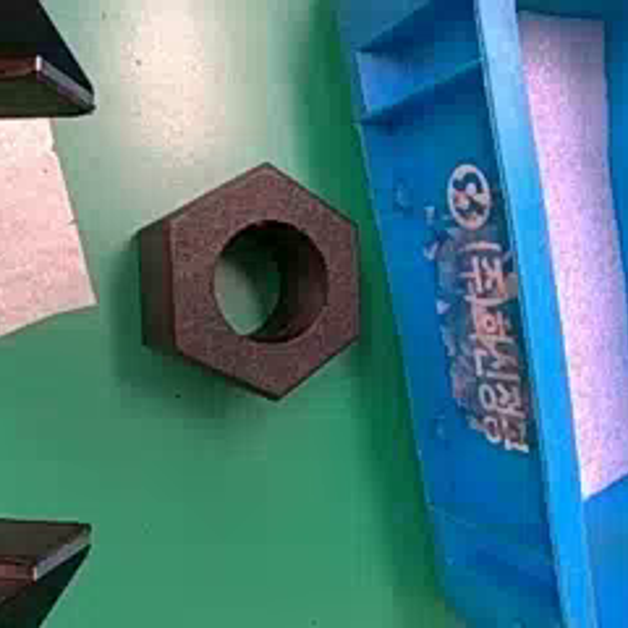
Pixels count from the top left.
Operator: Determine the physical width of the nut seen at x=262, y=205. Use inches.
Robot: That'd be about 3.6 inches.
